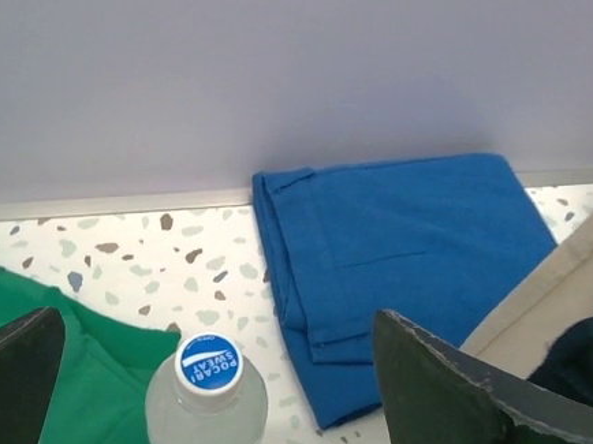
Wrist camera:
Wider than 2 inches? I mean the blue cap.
no

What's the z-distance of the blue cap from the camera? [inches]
~8.8 inches

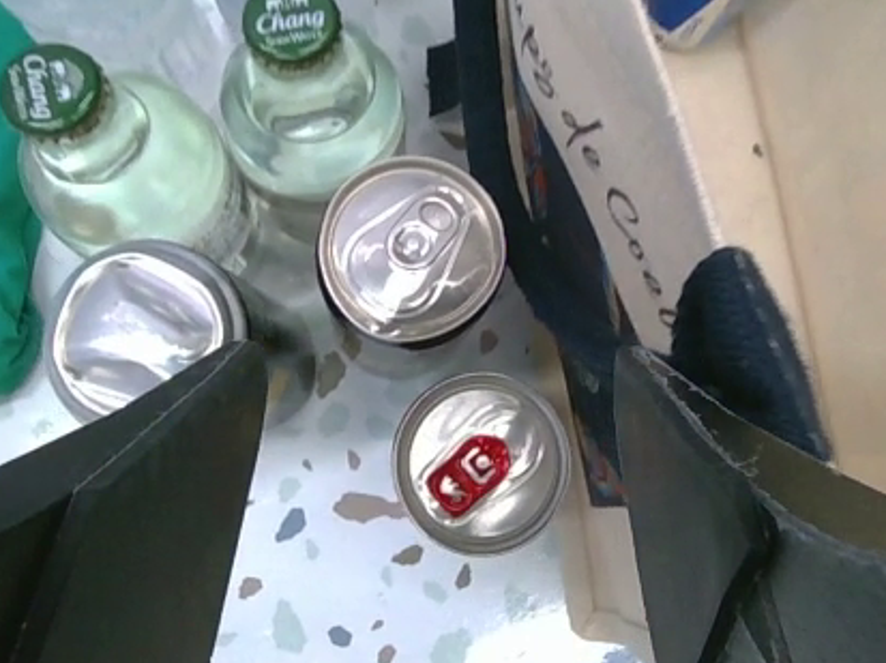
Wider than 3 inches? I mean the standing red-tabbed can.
no

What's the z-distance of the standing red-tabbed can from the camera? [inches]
~9.5 inches

